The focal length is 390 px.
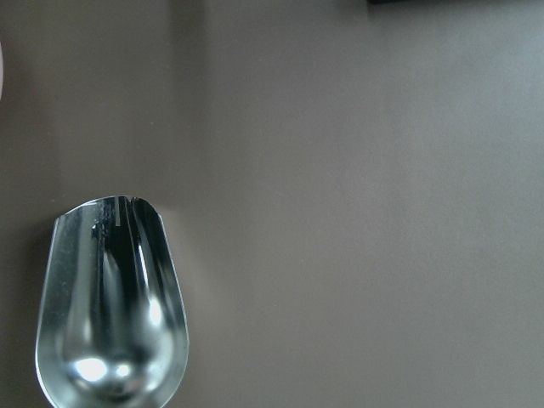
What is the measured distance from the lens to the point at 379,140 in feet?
0.965

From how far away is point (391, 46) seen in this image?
0.288 metres

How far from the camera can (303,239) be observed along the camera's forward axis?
297 mm

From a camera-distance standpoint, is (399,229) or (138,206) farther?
(399,229)

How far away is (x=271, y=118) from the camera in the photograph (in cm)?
28.7

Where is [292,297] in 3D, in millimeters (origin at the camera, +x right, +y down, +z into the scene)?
(15, 73, 301)

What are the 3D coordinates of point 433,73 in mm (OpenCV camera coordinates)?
(120, -96, 292)

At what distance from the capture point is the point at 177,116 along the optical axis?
0.927 feet

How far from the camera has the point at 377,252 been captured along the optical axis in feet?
0.991

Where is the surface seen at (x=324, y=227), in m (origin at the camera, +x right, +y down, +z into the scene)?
(0.039, 0.019, 0.298)

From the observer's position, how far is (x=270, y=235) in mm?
295

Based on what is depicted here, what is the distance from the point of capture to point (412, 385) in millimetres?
314

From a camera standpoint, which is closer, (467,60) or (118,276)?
(118,276)

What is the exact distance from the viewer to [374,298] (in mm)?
305

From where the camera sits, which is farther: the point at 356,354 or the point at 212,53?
the point at 356,354

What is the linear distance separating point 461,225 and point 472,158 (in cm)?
5.2

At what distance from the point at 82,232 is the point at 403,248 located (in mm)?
233

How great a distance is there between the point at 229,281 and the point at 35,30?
0.734 feet

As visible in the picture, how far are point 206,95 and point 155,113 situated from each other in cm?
3.9

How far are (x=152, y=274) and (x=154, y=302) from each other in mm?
19

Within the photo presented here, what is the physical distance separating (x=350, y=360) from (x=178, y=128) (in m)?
0.221
